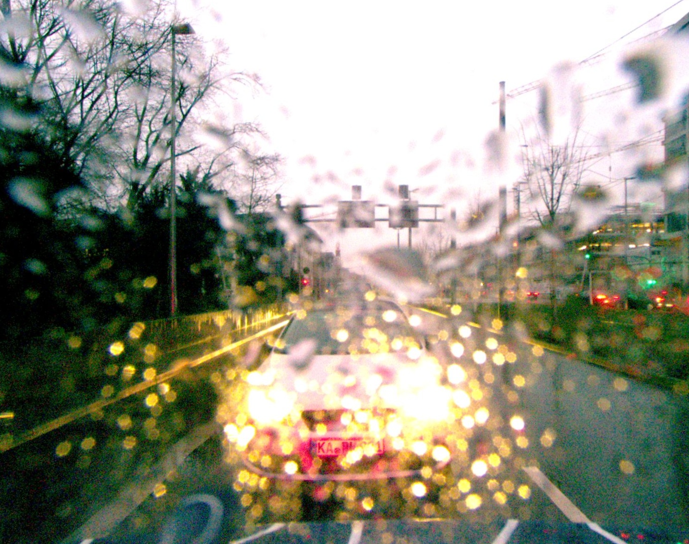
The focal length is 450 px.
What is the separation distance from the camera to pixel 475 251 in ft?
77.8

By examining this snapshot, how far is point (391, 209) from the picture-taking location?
2916cm

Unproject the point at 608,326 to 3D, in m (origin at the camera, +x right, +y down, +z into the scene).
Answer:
(9.50, 1.95, 15.85)

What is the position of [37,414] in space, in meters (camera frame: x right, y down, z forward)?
(-4.14, 1.94, 6.23)

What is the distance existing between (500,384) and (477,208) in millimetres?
17478

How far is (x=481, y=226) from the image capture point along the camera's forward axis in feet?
76.6

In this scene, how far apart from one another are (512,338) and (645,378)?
20.2ft

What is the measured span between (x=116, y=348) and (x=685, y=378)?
9833mm

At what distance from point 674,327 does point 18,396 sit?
59.6ft

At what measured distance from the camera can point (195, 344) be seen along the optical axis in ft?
41.1

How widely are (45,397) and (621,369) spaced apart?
30.4 feet

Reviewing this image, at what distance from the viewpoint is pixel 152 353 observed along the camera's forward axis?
10005 mm

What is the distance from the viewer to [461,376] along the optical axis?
27.0 feet

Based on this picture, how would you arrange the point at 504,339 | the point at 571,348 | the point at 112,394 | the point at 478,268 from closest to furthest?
the point at 112,394 → the point at 571,348 → the point at 504,339 → the point at 478,268

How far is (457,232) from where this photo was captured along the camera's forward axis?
93.8 feet

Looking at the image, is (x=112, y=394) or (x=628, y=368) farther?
(x=628, y=368)

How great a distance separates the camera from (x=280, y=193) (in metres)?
32.5

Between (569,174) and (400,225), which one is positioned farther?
(400,225)

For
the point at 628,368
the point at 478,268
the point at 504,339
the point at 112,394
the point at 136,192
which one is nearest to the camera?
the point at 112,394

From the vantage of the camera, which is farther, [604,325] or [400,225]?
[400,225]

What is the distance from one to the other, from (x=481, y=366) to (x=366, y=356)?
4.74 m

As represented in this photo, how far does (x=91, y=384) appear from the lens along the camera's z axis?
7.72 meters

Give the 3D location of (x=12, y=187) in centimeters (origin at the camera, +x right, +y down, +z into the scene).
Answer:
(-692, -175, 987)
